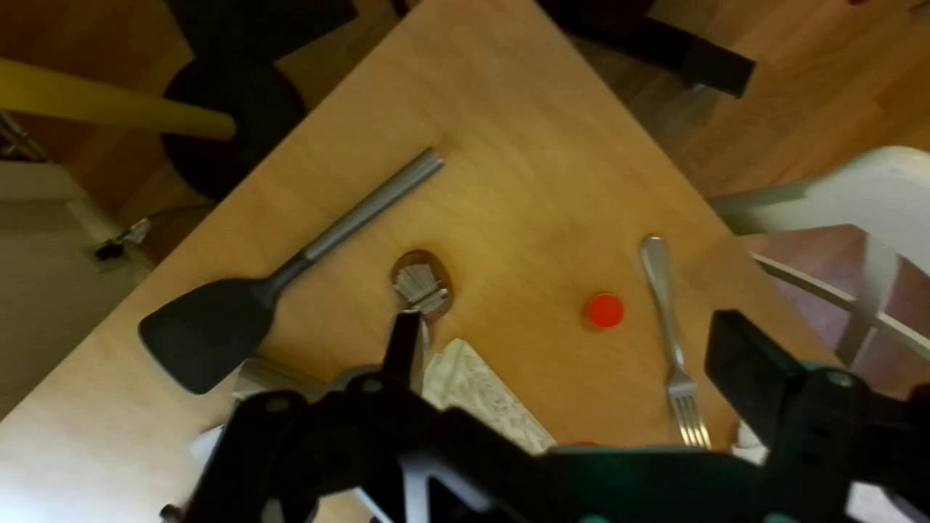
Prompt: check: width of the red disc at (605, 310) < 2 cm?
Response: no

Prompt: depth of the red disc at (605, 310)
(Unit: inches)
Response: The camera is 19.5 in from the red disc at (605, 310).

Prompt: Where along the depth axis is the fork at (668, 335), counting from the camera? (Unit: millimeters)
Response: Approximately 492 mm.

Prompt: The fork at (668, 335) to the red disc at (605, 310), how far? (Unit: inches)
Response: roughly 2.4 in

